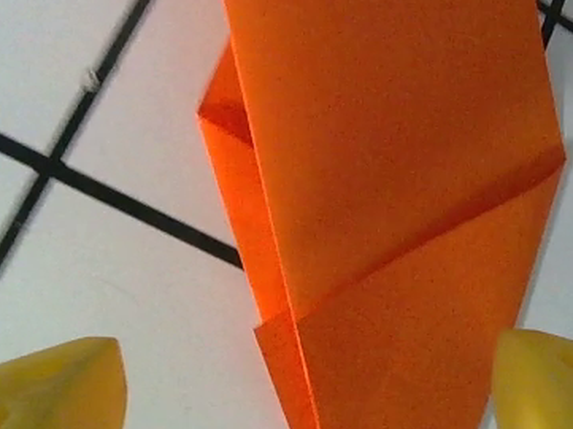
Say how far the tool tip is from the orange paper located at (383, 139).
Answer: It's 0.058 m.
